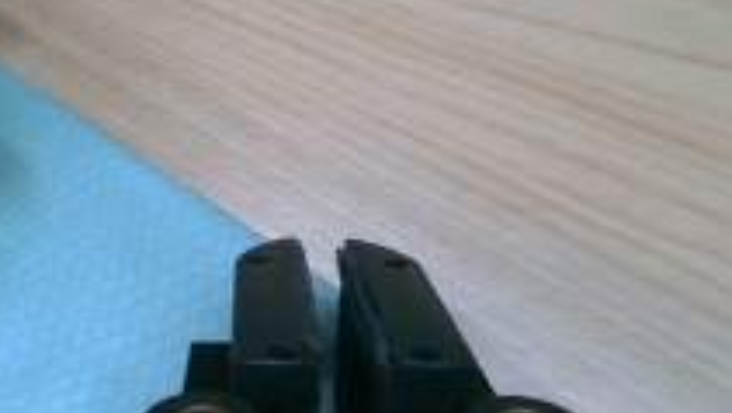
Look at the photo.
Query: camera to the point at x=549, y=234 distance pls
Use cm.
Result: 12.8
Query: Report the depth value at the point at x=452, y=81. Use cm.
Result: 14.8
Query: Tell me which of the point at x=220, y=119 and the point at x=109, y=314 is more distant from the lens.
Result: point at x=220, y=119
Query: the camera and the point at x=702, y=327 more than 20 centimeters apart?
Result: No.
